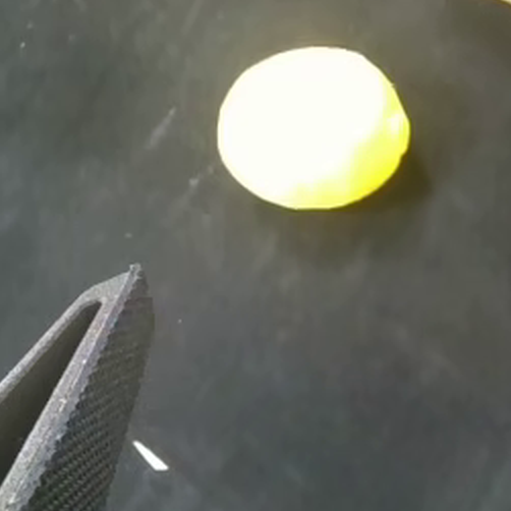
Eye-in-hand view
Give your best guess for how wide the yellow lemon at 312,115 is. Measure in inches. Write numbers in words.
three inches
